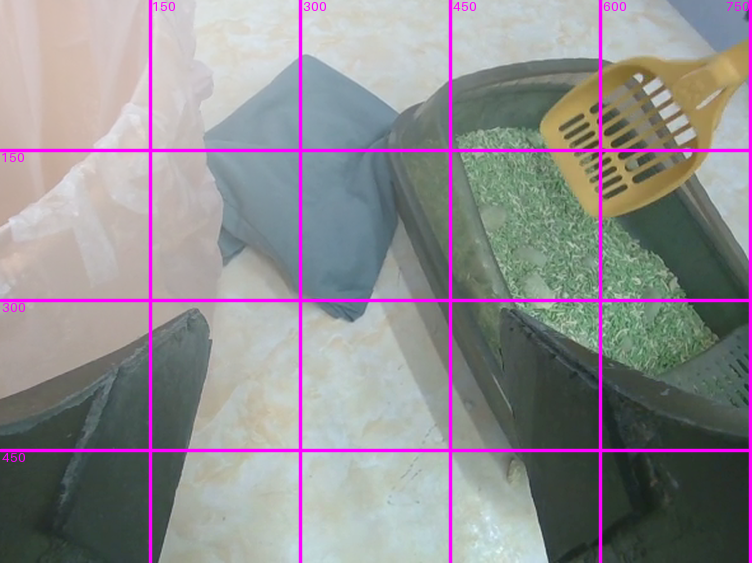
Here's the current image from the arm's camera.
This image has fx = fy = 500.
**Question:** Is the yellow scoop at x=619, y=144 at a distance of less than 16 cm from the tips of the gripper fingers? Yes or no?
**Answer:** No.

